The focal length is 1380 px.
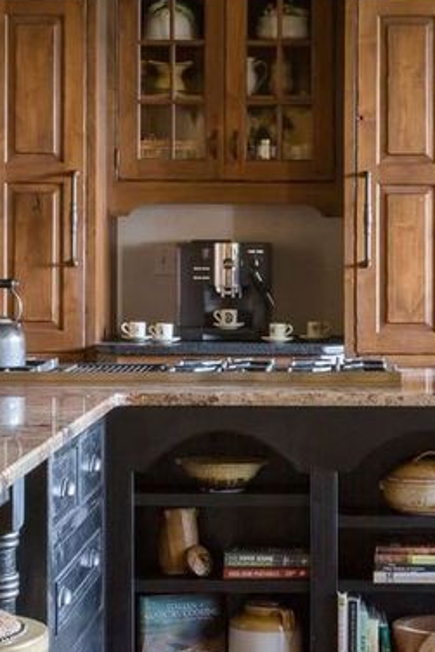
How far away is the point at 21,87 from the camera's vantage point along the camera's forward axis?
528 centimetres

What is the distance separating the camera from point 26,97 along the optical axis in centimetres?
528

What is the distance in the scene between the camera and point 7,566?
7.86ft

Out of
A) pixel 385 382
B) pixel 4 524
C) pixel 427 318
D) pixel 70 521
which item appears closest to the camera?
pixel 4 524

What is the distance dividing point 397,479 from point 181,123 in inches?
106

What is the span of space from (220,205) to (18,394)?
2767mm

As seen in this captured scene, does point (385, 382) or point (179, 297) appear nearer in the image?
point (385, 382)

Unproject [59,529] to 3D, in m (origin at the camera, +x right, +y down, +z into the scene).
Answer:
(-0.30, 0.39, 2.66)

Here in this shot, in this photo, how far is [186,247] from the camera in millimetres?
5668

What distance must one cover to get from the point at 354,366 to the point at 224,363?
0.46 meters

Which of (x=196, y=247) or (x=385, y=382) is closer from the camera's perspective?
(x=385, y=382)

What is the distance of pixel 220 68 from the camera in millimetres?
5529

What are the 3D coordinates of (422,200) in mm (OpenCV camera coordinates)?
(782, -481, 5255)

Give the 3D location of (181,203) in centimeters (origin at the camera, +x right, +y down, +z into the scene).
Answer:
(-15, -49, 559)

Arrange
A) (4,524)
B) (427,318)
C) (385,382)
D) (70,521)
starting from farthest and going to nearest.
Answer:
(427,318)
(385,382)
(70,521)
(4,524)

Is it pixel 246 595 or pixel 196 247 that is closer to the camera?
pixel 246 595

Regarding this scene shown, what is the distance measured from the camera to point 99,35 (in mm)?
5336

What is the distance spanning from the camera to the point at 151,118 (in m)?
5.59

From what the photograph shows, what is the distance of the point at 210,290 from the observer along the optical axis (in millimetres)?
5657

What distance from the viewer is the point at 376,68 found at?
5259mm

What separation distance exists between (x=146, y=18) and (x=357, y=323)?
1.51 m

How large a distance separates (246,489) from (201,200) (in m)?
2.35

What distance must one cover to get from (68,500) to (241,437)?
752 millimetres
